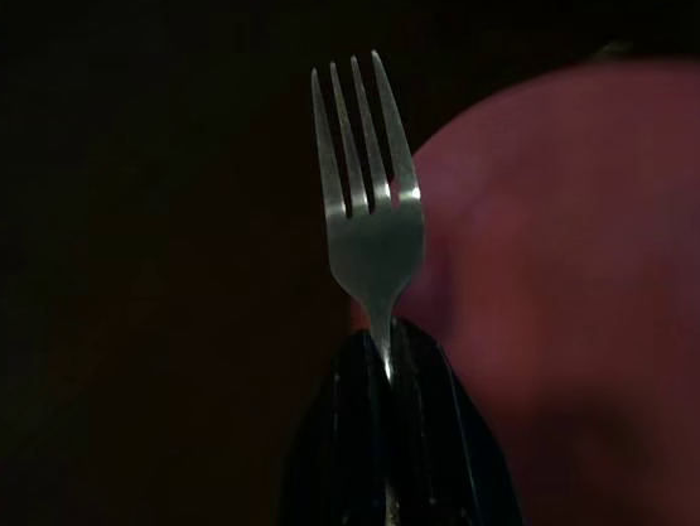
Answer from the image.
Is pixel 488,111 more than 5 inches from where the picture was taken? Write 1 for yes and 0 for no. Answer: 1
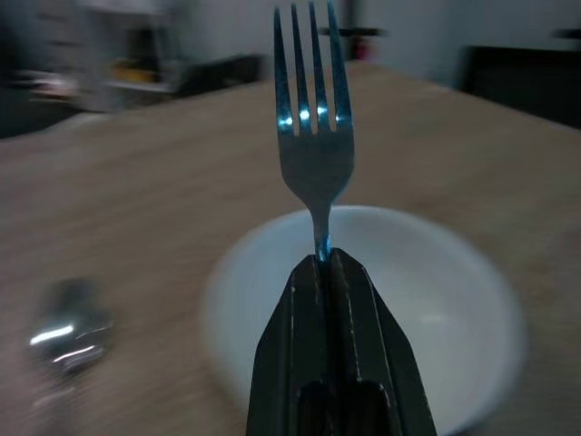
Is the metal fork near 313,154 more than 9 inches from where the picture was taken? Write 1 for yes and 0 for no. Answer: 0
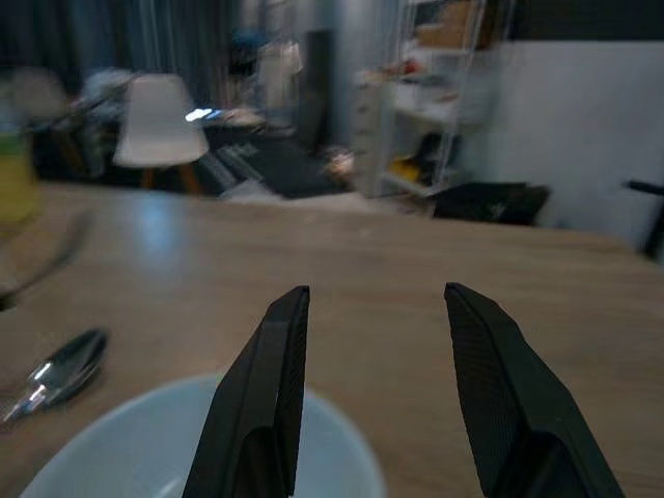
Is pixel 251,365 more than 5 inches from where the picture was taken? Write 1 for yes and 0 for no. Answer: 0
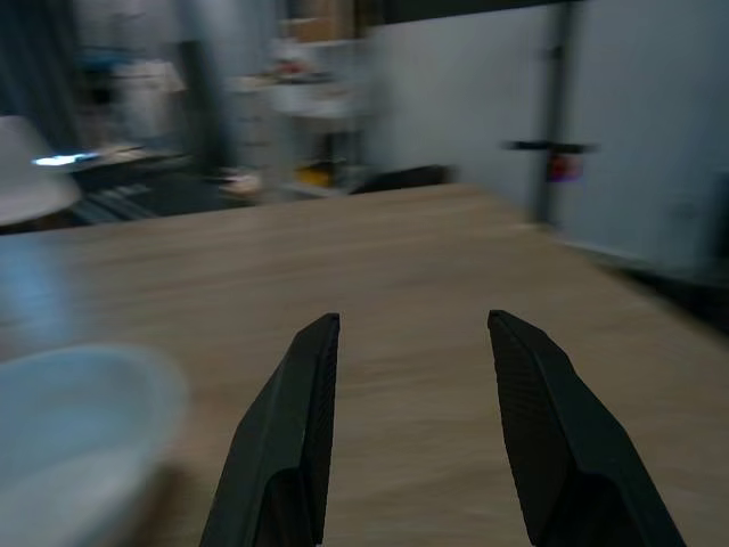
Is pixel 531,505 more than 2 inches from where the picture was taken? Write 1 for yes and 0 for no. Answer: 1
